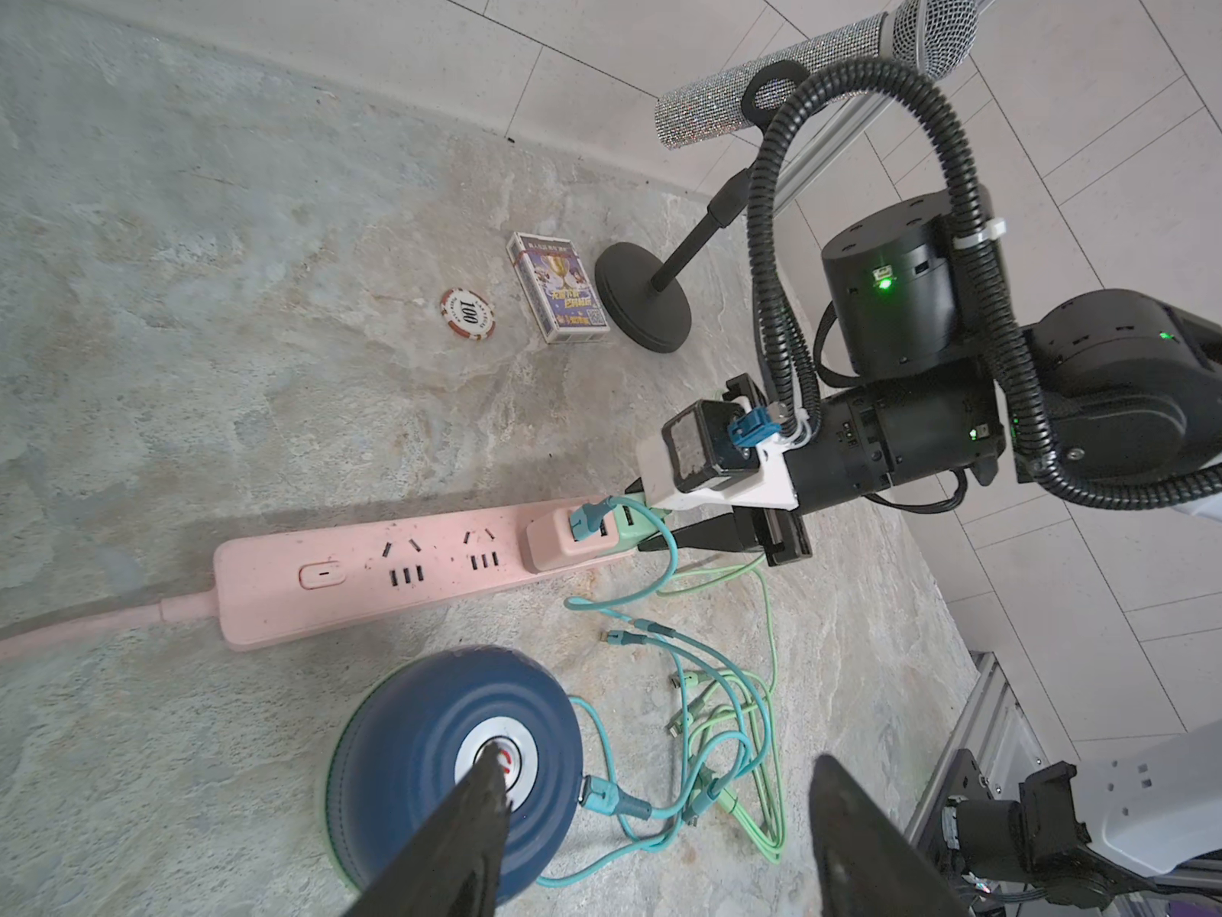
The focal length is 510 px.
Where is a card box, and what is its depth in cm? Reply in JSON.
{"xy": [559, 287], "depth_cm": 42.3}
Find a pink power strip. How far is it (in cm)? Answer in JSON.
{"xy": [362, 573], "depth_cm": 24.7}
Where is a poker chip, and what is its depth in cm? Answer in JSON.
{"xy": [470, 317], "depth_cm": 37.4}
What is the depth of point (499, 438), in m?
0.35
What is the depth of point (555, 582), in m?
0.34
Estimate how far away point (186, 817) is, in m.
0.20
